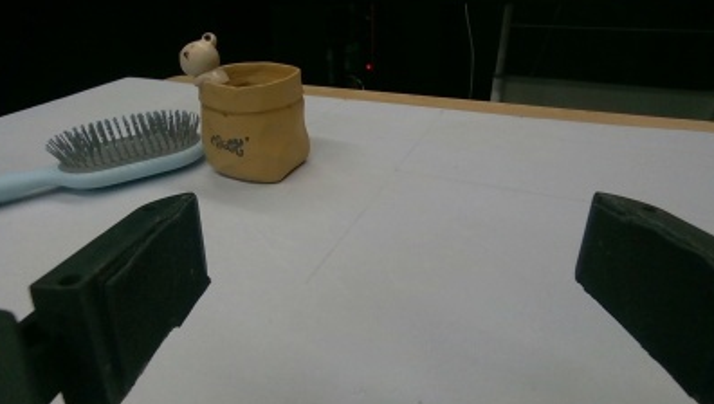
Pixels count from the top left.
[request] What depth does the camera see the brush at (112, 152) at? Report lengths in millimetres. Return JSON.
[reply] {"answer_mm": 317}
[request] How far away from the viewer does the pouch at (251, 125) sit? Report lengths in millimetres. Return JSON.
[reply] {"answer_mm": 277}
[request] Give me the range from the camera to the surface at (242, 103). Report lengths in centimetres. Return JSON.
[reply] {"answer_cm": 26.9}
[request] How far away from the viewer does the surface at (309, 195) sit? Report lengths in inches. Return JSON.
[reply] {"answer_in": 11.3}
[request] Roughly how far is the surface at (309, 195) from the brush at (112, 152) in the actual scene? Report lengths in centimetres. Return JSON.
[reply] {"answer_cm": 17.0}
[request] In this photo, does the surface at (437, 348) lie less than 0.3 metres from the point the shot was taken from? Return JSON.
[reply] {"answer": true}
